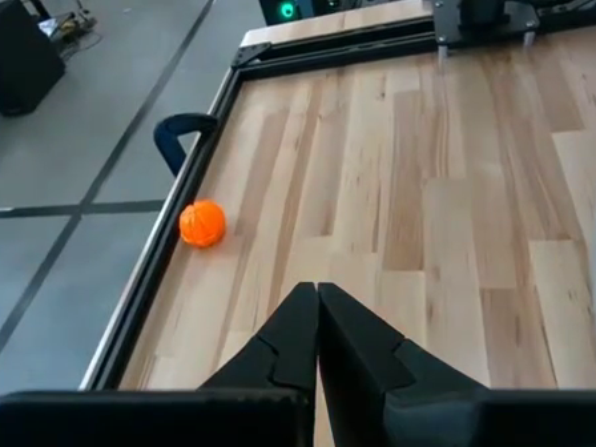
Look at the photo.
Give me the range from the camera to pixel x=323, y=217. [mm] Approximately 470 mm.
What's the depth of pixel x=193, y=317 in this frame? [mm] Approximately 426 mm.
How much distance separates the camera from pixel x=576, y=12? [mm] Approximately 556 mm.
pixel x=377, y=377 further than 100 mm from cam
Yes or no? No.
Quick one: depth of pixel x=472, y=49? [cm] Approximately 59.7 cm.
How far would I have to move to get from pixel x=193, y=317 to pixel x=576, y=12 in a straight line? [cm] Approximately 59.7 cm.
